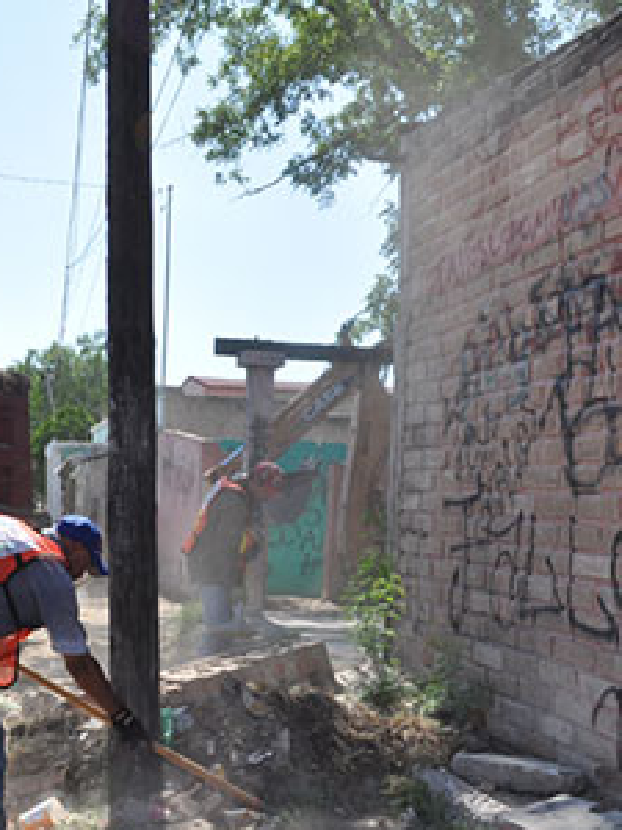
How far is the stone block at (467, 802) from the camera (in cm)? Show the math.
Edge pixels: (415, 776), (496, 821)
Real size: about 37.2 cm
Apparent size = sqrt((496 - 415)^2 + (821 - 776)^2) = 93 px
Focal length: about 1020 px
Depth = focal length * real size / apparent size = 1020 * 37.2 / 93 = 408.0 cm
